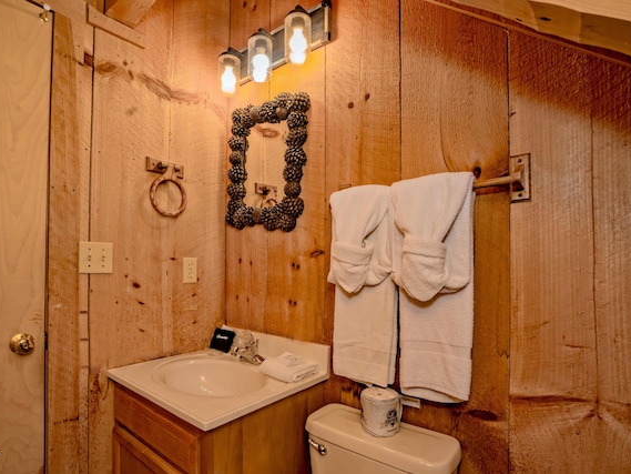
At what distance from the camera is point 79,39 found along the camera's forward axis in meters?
1.21

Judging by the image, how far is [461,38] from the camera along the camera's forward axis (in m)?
1.04

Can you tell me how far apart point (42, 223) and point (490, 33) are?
1.51 metres

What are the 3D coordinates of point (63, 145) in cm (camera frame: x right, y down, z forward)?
(-88, -32, 117)

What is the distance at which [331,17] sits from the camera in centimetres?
132

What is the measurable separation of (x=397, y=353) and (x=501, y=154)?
2.15ft

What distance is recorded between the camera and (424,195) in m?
0.98

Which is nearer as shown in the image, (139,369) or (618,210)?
(618,210)

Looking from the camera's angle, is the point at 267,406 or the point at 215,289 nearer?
the point at 267,406

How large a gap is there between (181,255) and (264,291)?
40cm

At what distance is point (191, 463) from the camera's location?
93cm

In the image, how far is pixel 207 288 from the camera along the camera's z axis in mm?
1578

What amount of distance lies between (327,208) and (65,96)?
3.29 ft

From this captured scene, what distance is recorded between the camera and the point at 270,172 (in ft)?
4.86

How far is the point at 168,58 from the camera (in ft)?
4.83

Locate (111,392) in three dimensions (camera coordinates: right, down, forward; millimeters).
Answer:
(-764, 580, 1256)

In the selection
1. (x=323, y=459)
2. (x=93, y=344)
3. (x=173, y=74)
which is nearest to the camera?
(x=323, y=459)

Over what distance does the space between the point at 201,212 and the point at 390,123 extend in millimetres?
919

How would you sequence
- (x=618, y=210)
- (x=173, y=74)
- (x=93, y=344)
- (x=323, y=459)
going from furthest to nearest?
(x=173, y=74) > (x=93, y=344) > (x=323, y=459) > (x=618, y=210)

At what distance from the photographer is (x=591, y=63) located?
2.76 ft

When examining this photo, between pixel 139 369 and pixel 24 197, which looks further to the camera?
pixel 139 369

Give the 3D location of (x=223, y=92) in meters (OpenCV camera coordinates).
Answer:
(-0.43, -0.67, 1.58)

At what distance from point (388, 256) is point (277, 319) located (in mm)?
594
